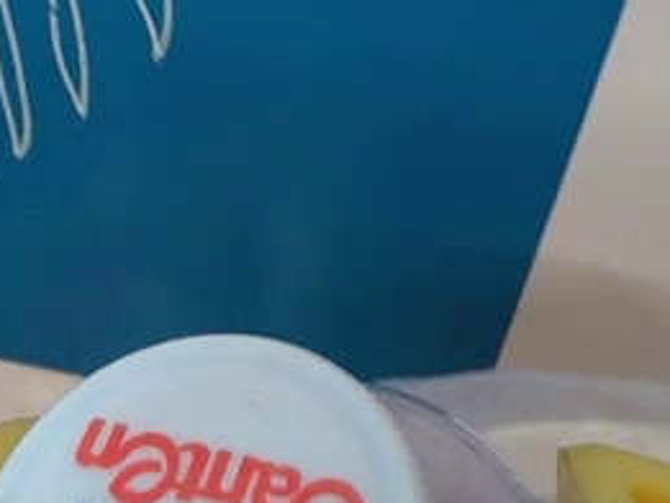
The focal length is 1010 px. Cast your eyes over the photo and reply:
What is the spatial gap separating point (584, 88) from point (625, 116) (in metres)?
0.016

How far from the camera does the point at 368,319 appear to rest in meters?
0.389

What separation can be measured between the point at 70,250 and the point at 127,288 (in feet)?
0.089

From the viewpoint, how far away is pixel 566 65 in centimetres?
29.7

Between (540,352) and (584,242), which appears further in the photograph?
(540,352)

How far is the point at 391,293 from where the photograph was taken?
1.239 ft

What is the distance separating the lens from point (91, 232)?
377 millimetres

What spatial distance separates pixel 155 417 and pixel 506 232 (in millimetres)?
284

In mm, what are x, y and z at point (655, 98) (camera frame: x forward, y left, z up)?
(301, -96, 46)

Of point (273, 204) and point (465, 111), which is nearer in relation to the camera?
point (465, 111)

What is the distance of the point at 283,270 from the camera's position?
0.377 meters

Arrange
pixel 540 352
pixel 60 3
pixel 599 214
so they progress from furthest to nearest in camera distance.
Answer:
pixel 540 352 → pixel 599 214 → pixel 60 3

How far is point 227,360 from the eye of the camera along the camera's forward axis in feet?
0.250

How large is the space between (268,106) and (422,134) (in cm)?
5.0

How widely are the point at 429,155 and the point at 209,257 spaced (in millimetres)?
98

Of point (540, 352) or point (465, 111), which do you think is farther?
point (540, 352)

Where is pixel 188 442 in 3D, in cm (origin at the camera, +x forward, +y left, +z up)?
(7.1, 1.0, -1.3)

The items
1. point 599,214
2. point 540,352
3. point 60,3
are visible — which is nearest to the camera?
point 60,3

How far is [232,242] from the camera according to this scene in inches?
14.56

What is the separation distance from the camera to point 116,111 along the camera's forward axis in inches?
13.15

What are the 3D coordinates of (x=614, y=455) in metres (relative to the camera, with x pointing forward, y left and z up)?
(0.089, -0.024, -0.017)

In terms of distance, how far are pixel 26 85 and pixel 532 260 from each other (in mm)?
183

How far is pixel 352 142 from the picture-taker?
12.96 inches
